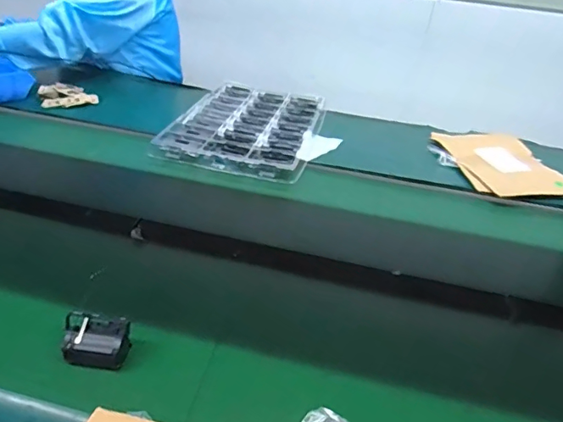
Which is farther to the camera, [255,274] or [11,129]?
[11,129]

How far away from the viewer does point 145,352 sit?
56.5cm

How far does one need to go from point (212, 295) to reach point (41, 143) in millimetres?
569

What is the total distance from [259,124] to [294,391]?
0.691m

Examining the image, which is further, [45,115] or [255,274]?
[45,115]

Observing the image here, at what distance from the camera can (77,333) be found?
1.699 feet

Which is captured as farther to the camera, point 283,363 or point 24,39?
point 24,39

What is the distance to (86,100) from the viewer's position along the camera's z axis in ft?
3.468

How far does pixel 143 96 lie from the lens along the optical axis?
1253 millimetres

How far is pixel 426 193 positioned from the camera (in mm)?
955

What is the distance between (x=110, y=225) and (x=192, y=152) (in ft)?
0.800

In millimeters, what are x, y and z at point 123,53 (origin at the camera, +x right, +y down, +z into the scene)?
(-402, -400, 1229)

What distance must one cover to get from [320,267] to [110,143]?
528 millimetres

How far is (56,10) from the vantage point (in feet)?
3.487

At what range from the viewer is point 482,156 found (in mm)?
1058

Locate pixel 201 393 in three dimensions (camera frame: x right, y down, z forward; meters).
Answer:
(-0.086, 0.196, 0.524)

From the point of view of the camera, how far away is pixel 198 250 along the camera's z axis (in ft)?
2.383

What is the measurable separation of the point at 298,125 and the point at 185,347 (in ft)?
2.166

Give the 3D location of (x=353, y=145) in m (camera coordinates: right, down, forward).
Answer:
(0.154, -0.142, 1.067)

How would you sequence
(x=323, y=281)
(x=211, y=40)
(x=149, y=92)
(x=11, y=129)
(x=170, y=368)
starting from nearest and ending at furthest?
1. (x=170, y=368)
2. (x=323, y=281)
3. (x=11, y=129)
4. (x=149, y=92)
5. (x=211, y=40)

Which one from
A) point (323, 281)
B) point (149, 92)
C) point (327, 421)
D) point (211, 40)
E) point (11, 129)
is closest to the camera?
point (327, 421)

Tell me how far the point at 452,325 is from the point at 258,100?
738mm

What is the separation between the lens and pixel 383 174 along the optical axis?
38.33 inches
